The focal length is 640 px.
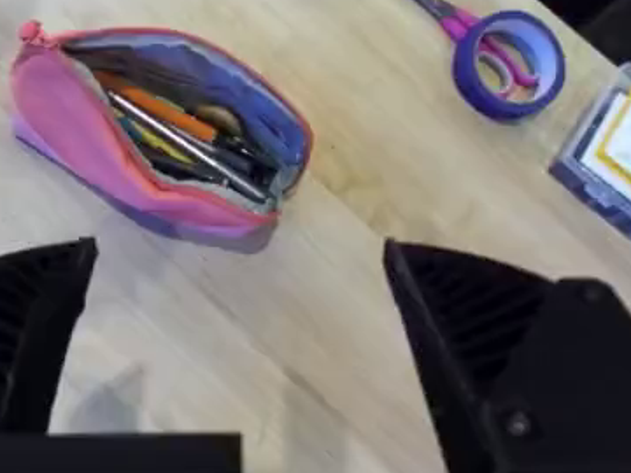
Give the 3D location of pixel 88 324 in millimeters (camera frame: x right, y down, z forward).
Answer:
(-163, 64, 449)

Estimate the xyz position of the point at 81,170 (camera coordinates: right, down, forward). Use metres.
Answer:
(-0.171, -0.048, 0.450)

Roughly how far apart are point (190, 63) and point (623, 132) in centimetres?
39.2

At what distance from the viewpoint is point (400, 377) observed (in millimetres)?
515

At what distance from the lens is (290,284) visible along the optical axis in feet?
1.657

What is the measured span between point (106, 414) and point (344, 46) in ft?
1.208

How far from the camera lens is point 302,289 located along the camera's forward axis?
0.507m

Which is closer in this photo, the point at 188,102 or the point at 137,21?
the point at 188,102

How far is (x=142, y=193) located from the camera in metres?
0.421

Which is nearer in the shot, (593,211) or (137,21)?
(137,21)

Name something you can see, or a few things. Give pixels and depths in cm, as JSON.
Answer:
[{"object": "pens", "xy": [188, 148], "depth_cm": 46.8}]

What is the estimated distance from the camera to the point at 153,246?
478 millimetres

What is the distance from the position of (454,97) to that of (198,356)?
1.079 feet

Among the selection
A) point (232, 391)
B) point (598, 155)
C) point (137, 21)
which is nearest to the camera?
point (232, 391)

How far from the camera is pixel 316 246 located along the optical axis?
52.0 centimetres

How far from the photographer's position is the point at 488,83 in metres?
0.611

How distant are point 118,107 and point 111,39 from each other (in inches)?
2.54

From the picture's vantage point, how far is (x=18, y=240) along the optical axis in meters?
0.448
